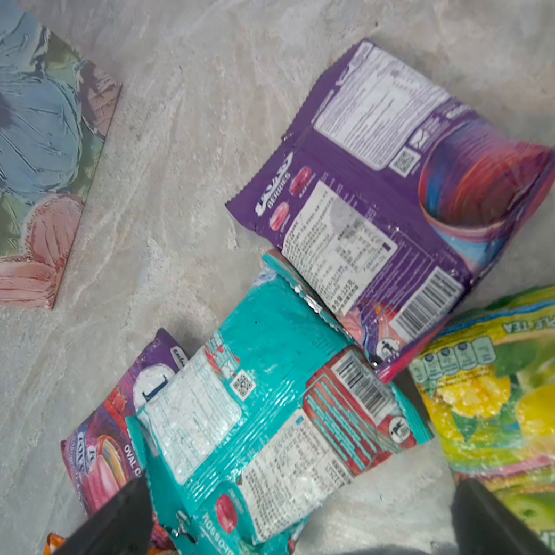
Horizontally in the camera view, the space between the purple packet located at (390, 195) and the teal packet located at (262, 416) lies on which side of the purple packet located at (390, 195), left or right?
left

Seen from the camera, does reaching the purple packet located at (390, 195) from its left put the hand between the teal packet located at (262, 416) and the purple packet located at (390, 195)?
yes

